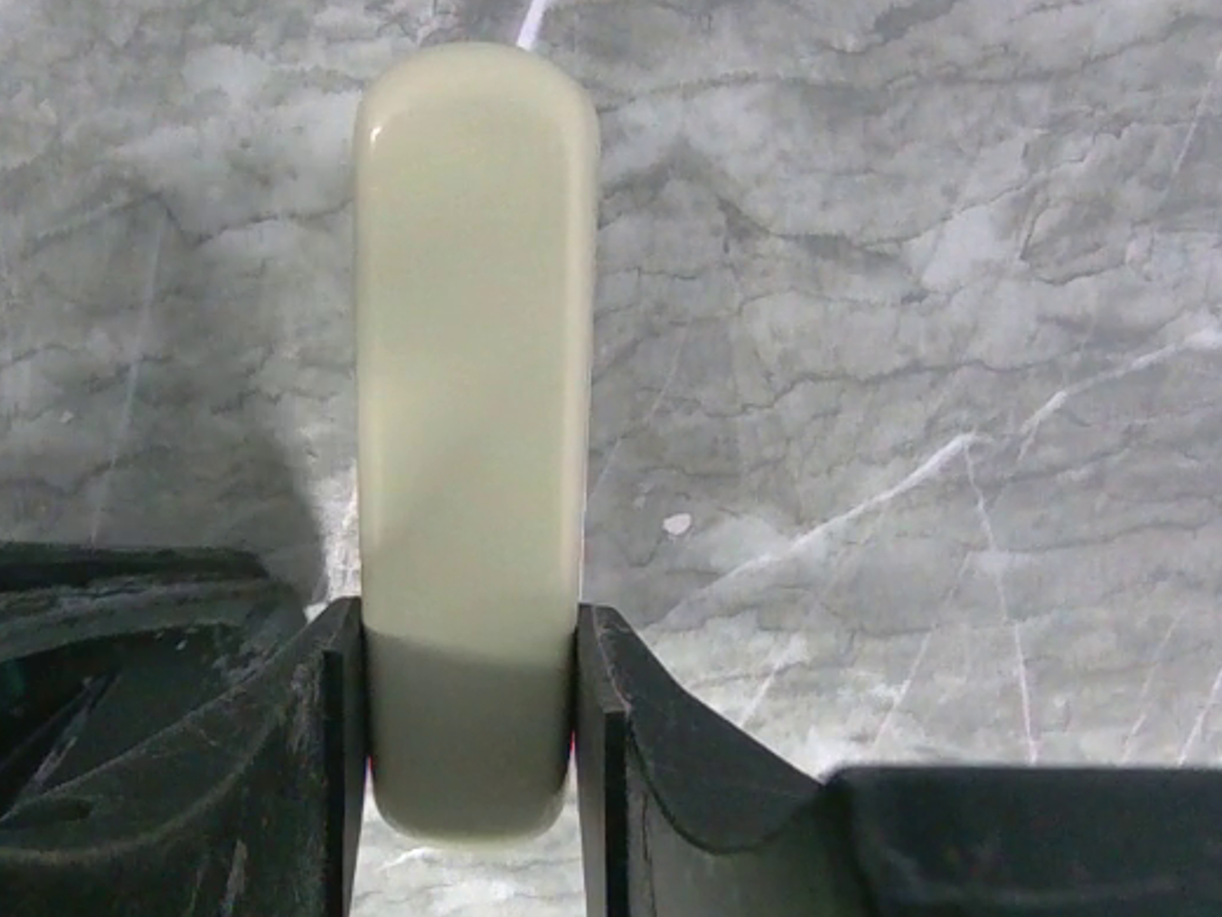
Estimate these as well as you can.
**What would the beige bar at (474, 125) measure tip to tip?
(A) 14.5 centimetres
(B) 10.0 centimetres**
B

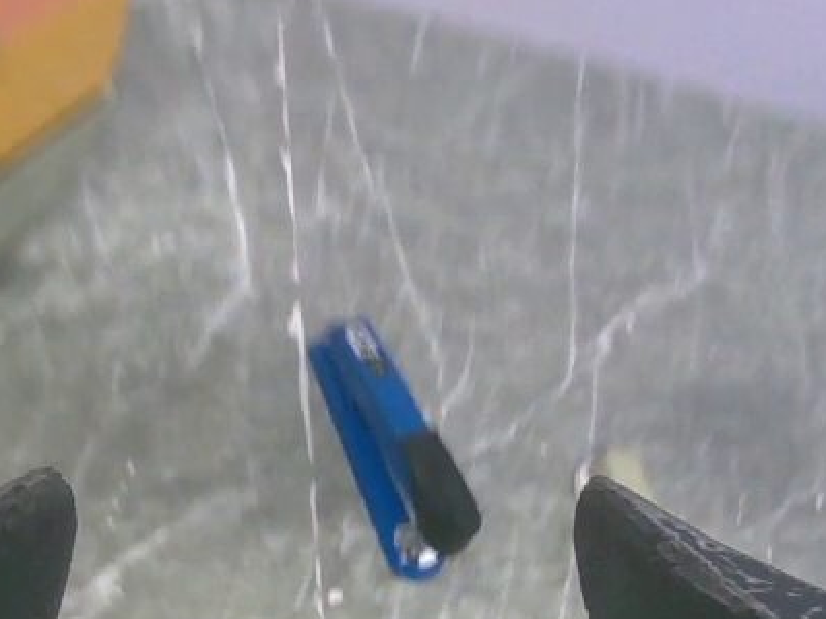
**What would the blue stapler measure tip to tip?
(A) 9.4 centimetres
(B) 6.2 centimetres
(C) 14.4 centimetres**
C

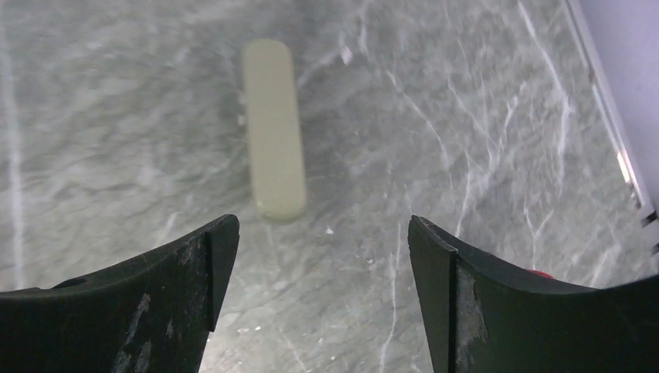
**What would the pale beige bar measure tip to tip?
(A) 10.3 centimetres
(B) 15.7 centimetres
(C) 23.9 centimetres
(D) 6.8 centimetres**
A

